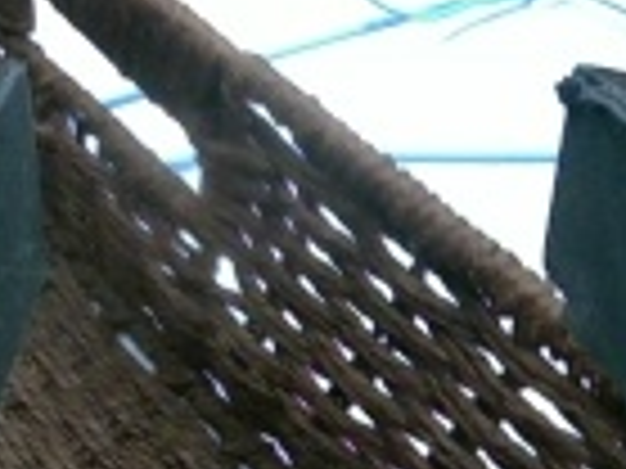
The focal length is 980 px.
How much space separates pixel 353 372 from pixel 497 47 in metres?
0.235

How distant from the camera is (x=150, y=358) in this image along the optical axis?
0.912 feet

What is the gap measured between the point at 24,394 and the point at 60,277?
4.2 centimetres

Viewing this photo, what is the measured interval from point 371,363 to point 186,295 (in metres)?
0.061

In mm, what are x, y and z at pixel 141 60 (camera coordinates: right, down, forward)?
(-41, -41, 227)

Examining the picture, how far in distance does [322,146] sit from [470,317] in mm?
44

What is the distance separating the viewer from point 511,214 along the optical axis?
348 millimetres

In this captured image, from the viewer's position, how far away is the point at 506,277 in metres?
0.174

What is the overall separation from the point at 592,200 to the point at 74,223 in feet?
0.663

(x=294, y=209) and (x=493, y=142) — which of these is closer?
(x=294, y=209)

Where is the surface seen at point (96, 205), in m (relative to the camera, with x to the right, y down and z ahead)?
(-0.060, -0.008, 0.264)

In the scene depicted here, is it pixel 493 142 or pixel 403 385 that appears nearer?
pixel 403 385

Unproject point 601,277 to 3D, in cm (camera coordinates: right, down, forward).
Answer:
(3.0, 0.4, 10.6)

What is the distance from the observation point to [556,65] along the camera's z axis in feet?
1.349

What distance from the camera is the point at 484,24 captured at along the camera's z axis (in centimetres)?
42.0

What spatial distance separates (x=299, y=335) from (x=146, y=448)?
0.216 feet

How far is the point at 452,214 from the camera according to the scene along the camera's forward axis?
181mm

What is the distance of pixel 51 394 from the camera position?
265 millimetres

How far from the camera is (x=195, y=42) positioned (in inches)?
8.28

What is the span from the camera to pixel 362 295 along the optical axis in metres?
0.204
